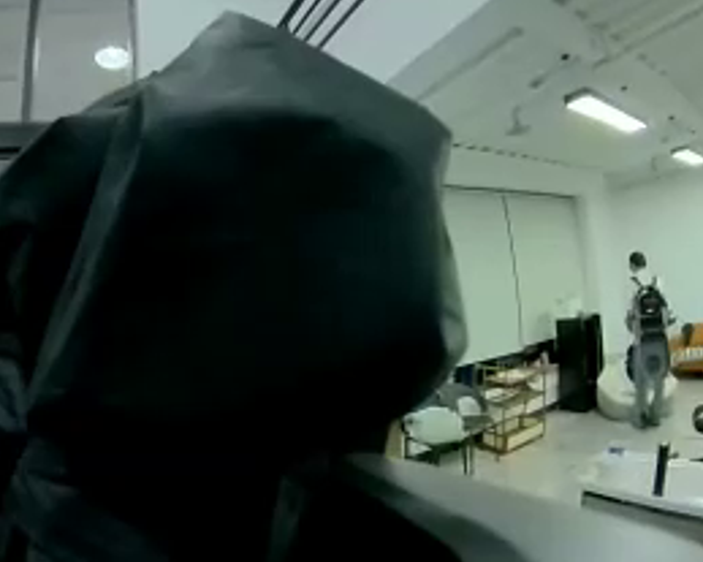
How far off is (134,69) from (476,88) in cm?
270.9

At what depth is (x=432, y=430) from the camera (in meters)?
3.241

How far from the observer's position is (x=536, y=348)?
528.0cm

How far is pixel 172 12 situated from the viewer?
2.873m

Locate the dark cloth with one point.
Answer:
(196, 351)

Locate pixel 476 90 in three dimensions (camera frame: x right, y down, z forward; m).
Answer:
(1.006, -1.372, 3.107)

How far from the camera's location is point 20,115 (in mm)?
2340

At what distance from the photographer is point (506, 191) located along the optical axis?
5.190 meters

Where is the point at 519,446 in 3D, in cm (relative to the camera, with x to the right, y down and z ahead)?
(161.8, 149.1, 395.1)

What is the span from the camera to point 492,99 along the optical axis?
328.4 cm

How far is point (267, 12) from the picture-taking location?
3.359m

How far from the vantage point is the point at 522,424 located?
4.269 metres
